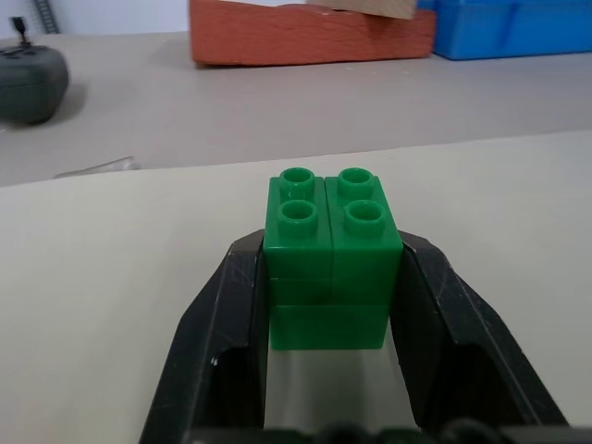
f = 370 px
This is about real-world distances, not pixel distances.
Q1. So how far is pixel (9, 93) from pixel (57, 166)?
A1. roughly 6.3 cm

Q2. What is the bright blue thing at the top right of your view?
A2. It looks like part of a blue plastic bin or container.

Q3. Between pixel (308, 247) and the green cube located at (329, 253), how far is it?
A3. approx 0.5 cm

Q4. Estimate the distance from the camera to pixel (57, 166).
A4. Maybe 20.1 cm.

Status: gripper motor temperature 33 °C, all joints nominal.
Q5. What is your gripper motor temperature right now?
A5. 33 °C

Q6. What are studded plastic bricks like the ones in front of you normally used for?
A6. They are normally used for snapping together to build toy models and structures.

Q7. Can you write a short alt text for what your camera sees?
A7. A gripper's two black fingers hold a small stack of green studded bricks above a pale surface.

